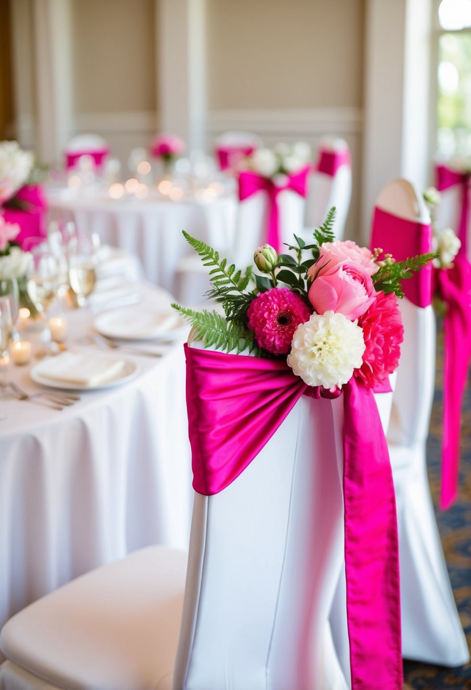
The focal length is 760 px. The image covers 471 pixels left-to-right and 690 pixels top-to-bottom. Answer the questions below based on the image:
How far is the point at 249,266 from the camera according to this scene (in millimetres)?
1116

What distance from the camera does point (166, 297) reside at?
2420 millimetres

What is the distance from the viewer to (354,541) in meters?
1.11

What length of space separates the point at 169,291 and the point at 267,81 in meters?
3.27

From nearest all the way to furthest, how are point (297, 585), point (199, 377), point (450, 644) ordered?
point (199, 377)
point (297, 585)
point (450, 644)

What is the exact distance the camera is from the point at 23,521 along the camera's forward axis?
1.56 m

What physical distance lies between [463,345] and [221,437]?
1.35m

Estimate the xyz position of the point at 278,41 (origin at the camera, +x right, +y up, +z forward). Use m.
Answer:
(0.38, 2.69, 6.75)

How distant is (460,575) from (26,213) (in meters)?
1.86

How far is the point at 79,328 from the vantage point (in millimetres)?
2135

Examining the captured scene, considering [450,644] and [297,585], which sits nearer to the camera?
[297,585]

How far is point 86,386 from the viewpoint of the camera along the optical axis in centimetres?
163

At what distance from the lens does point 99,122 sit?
759 centimetres

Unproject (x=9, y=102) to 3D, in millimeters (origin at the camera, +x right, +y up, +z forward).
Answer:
(-2422, 2609, 8188)

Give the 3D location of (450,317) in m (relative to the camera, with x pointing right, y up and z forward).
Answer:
(0.60, 0.08, 2.14)

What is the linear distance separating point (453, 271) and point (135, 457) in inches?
40.5

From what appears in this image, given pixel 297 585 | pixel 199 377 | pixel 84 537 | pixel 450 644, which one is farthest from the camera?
pixel 450 644

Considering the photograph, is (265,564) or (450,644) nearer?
(265,564)

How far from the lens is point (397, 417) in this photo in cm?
199

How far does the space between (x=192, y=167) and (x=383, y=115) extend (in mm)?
2008

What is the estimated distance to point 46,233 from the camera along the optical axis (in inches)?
146

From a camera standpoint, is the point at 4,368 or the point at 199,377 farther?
the point at 4,368

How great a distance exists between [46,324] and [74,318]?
0.62 ft
